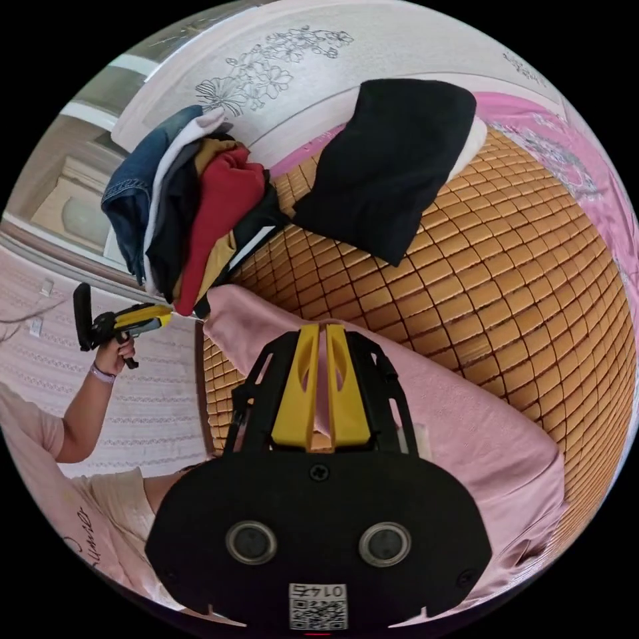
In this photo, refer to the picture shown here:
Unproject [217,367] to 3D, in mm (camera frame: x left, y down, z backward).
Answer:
(251, 102, -405)

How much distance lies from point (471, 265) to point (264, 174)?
0.41 meters

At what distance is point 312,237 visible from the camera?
1.126ft

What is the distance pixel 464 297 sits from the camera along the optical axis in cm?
20.1

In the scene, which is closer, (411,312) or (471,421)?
(471,421)

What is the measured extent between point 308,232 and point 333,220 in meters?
0.07

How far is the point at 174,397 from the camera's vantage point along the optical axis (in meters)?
1.07

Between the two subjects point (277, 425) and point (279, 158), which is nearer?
point (277, 425)

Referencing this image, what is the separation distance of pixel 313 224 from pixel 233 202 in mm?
155

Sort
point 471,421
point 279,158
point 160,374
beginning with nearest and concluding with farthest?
point 471,421 < point 279,158 < point 160,374

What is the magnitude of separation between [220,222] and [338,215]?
21.6 centimetres

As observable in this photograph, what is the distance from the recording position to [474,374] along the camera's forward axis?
175mm

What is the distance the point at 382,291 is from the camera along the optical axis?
0.26 metres

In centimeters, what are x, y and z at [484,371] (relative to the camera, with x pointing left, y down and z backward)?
(-19.9, 5.6, -17.0)

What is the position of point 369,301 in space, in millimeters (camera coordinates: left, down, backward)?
(-71, -34, -264)

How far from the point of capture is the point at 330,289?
0.983 ft

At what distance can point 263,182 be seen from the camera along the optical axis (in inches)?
11.41

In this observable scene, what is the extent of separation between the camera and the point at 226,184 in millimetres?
234

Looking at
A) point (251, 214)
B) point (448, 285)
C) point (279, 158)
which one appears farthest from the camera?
point (279, 158)

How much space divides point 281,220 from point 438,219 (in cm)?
31.3

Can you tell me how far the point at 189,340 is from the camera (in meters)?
1.36

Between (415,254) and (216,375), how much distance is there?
480 mm

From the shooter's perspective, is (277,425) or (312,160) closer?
(277,425)
